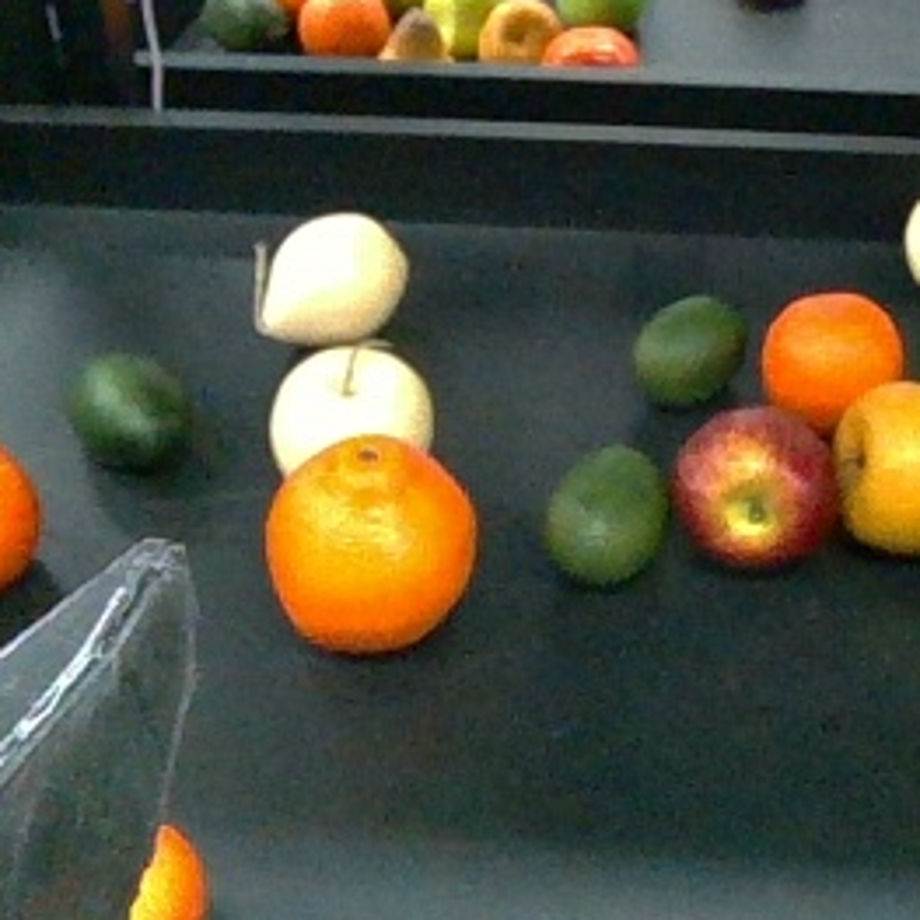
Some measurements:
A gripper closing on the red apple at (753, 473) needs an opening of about 82mm.
